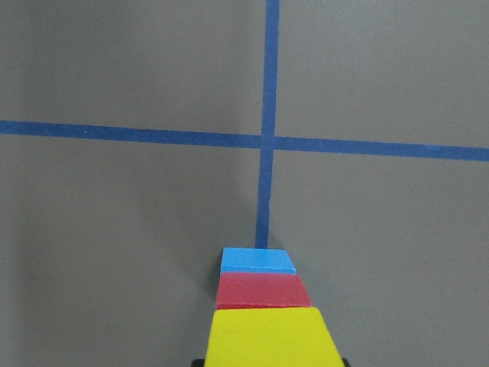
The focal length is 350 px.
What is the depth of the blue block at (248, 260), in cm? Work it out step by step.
Real size ≈ 4.8 cm
Opposite edges: (222, 260), (291, 261)
Size in pixels = sqrt((291 - 222)^2 + (261 - 260)^2) = 69 px
Depth = focal length * real size / size in pixels = 350 * 4.8 / 69 = 24.3 cm
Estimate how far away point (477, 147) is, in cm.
27.4
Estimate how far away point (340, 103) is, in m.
0.269
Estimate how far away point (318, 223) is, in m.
0.275
